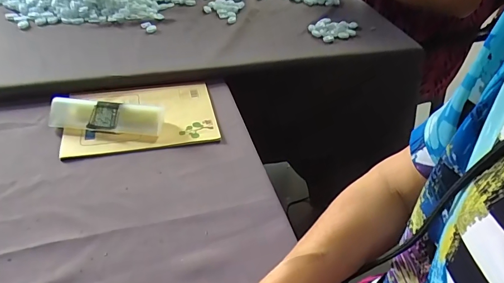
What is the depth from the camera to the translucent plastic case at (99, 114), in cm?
50.4
